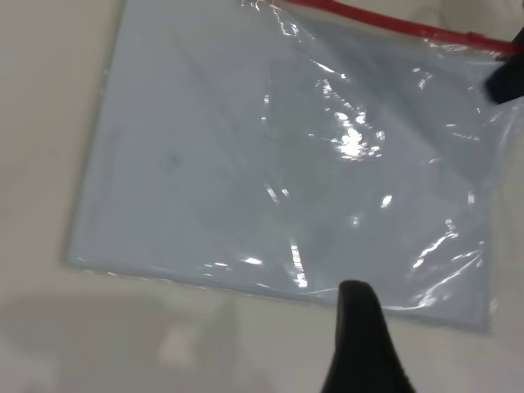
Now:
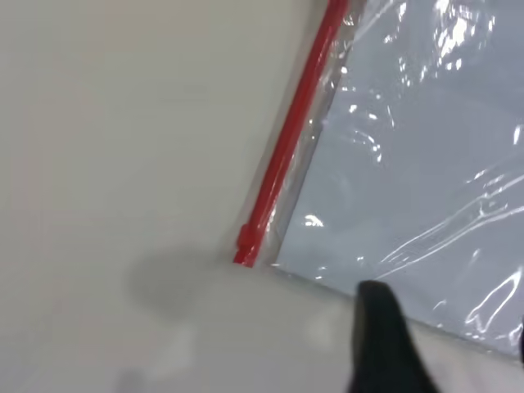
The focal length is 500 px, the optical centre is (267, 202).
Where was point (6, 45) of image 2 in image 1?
[10, 30]
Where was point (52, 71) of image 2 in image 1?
[39, 60]
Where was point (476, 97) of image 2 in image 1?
[322, 175]
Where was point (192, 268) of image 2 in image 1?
[94, 228]
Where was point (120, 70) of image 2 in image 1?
[89, 76]
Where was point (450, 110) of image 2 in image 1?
[304, 177]
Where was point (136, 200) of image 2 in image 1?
[69, 168]
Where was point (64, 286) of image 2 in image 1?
out of view
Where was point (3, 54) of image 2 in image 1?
[6, 36]
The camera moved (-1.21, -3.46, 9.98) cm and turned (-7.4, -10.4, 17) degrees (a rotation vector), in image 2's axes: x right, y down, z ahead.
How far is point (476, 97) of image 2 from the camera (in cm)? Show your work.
Same point in image 1: (322, 175)
Lens distortion: small
Without the rotation = (322, 175) rotated by (7.4, 10.4, -17) degrees = (396, 78)
Disparity in x = 396 - 476 = -80 px
Pixels from centre = 396 - 267 = 129 px
Depth = (focal length * move right - pixels from centre * move ahead) / disparity = (500 * (-1.21) - 129 * 9.98) / (-80) = (-605 - 1287.42) / (-80) = -1892.42 / (-80) = 23.7 cm
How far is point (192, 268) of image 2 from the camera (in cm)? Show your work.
Same point in image 1: (94, 228)
Lens distortion: small
Without the rotation = (94, 228) rotated by (7.4, 10.4, -17) degrees = (195, 199)
Disparity in y = 199 - 268 = -69 px
Pixels from centre = 199 - 202 = -3 px
Depth = (focal length * move down - pixels from centre * move ahead) / disparity = (500 * (-3.46) - (-3) * 9.98) / (-69) = (-1730 - (-29.94)) / (-69) = -1700.06 / (-69) = 24.6 cm
